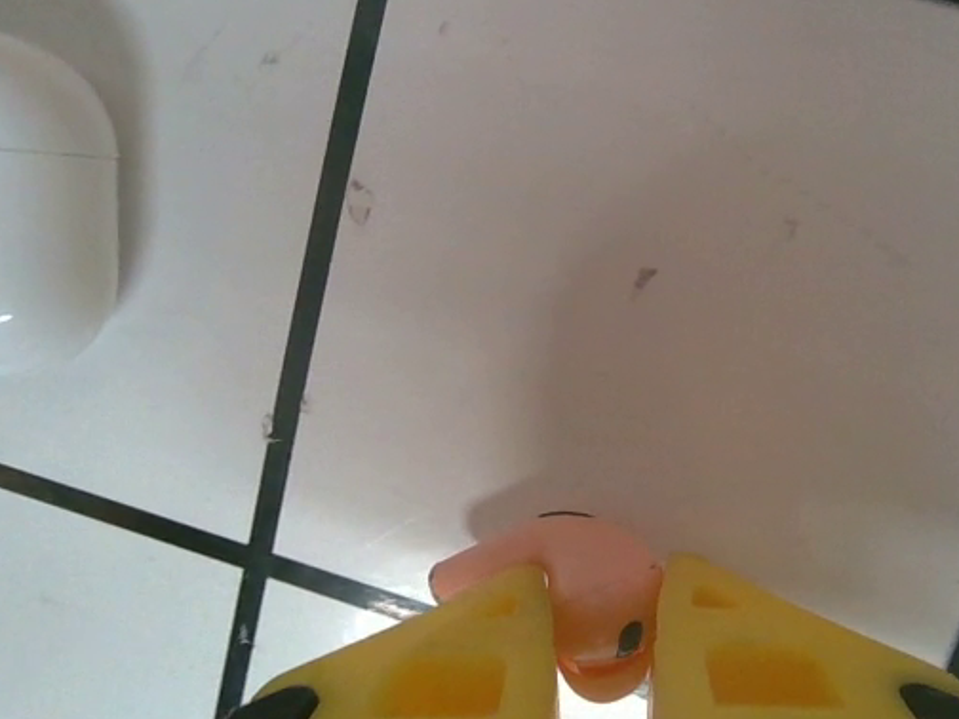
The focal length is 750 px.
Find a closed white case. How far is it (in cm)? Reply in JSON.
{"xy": [37, 210], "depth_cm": 9.2}
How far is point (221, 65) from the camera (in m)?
0.101
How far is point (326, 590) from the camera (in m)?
0.111
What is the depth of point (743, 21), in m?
0.092
